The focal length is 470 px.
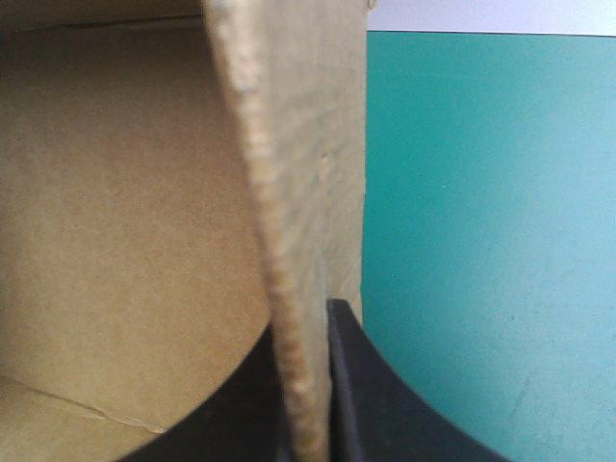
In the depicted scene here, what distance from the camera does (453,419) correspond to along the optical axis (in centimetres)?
29.6

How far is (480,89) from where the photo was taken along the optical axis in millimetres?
414

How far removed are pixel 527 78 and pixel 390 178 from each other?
0.461 ft

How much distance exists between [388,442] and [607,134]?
14.29 inches

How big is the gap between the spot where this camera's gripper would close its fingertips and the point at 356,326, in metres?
0.023

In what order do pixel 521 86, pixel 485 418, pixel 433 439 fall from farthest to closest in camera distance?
pixel 521 86 > pixel 485 418 > pixel 433 439

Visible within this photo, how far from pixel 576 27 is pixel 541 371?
0.949 feet

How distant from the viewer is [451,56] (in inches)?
17.53

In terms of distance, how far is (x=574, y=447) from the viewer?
268 millimetres

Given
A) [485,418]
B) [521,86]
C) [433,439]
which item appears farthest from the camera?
[521,86]

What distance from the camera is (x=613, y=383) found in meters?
0.275

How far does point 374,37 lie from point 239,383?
478 millimetres

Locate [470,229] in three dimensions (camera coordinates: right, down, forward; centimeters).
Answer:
(12.1, 1.6, 35.4)

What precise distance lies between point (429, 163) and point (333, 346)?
1.065ft

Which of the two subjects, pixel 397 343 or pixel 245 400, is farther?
pixel 397 343

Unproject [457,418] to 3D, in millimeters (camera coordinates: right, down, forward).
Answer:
(93, 129, 296)

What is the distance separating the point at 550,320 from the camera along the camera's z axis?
304mm

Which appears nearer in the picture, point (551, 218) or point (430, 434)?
point (430, 434)

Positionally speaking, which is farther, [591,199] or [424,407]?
[591,199]

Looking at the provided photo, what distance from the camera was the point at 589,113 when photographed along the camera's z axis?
363 mm

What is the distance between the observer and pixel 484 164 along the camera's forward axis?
376 mm

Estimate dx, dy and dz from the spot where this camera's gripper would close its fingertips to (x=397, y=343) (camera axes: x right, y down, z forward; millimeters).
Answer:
(62, 62, 210)

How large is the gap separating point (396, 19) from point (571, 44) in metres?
0.173

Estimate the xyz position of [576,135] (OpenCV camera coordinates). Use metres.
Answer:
(0.201, -0.055, 0.358)

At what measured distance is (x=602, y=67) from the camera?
14.86 inches

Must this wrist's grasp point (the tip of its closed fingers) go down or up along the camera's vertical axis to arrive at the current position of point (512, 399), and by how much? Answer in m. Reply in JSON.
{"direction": "down", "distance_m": 0.083}

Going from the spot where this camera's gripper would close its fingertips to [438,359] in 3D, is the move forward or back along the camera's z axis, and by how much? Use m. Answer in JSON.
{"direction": "forward", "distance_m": 0.194}
